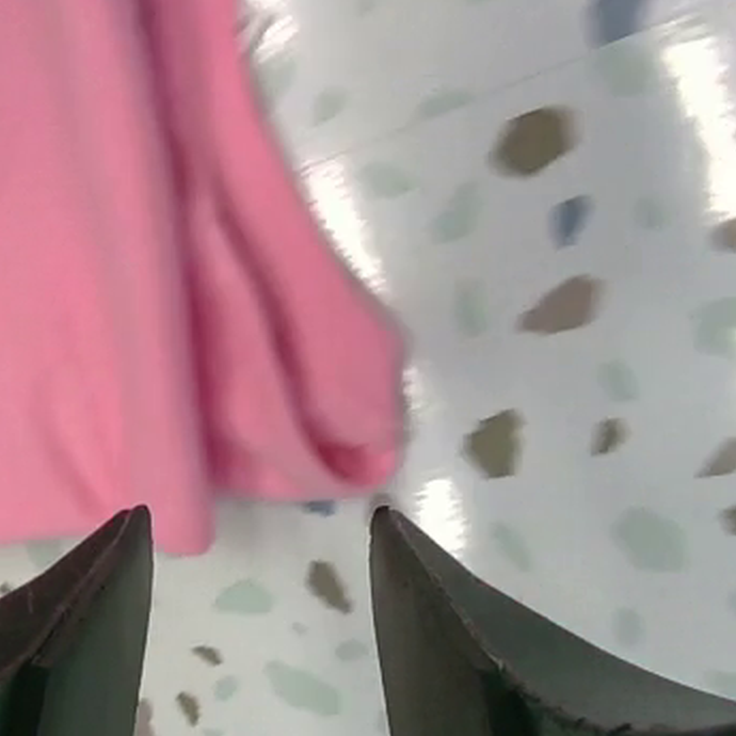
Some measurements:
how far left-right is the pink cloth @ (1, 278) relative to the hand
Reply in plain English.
Compared with the fingertips, the pink cloth @ (1, 278) sits off to the side by 7.3 centimetres to the left.
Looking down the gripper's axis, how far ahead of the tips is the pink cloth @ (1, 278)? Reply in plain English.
Counting only the direction the gripper points, the pink cloth @ (1, 278) is ahead of the jaw tips by 10.0 centimetres.
